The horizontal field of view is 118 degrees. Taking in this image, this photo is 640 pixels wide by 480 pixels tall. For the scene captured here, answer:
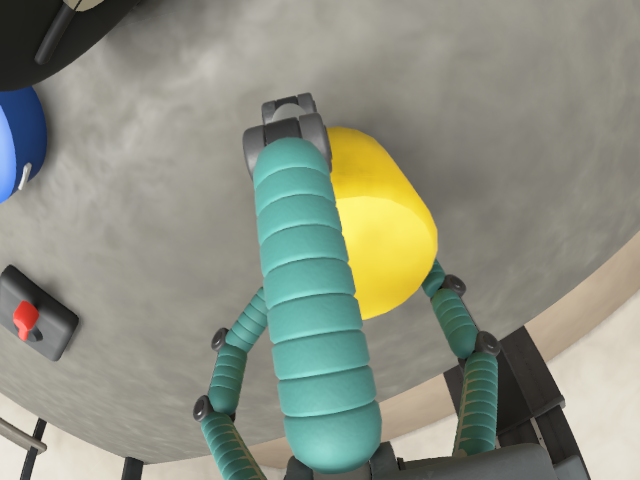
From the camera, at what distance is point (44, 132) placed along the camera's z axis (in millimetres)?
165

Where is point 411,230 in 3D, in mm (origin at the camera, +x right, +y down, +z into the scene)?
(42, -4, 138)

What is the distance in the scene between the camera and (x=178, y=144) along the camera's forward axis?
0.193 m

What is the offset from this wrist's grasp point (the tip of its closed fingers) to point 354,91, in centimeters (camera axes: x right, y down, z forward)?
(2.1, -8.9, 0.6)

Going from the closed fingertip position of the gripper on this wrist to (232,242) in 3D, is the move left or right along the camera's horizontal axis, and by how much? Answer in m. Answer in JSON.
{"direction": "left", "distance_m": 0.071}

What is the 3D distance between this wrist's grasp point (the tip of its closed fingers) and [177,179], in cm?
11.6

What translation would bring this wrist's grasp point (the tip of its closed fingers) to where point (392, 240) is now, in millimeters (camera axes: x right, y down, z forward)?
(33, 7, -35)

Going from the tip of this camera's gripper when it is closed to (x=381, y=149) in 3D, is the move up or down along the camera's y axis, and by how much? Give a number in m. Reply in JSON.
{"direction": "up", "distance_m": 0.049}

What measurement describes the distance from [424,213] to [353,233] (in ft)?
0.113

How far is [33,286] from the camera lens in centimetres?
25.2

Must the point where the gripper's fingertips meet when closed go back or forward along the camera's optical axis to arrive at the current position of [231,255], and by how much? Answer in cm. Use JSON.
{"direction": "forward", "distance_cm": 7.6}

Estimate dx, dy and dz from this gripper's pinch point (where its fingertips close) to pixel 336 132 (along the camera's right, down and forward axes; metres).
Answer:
(0.010, -0.060, 0.009)

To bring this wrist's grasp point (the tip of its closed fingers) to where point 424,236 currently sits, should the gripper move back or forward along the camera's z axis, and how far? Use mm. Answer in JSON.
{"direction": "back", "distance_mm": 35}

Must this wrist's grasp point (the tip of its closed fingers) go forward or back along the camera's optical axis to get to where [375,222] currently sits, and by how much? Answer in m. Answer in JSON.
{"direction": "back", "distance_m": 0.042}

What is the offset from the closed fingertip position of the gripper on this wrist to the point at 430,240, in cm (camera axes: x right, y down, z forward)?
(5.2, 0.7, -3.4)

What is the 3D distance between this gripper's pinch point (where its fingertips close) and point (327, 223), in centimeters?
12.3

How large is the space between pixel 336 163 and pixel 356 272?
5.4cm

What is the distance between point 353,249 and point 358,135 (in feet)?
0.271

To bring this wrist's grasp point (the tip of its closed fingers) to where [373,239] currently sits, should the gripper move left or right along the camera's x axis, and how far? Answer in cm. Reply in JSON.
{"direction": "right", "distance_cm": 2.4}

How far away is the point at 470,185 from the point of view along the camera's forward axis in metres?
0.228
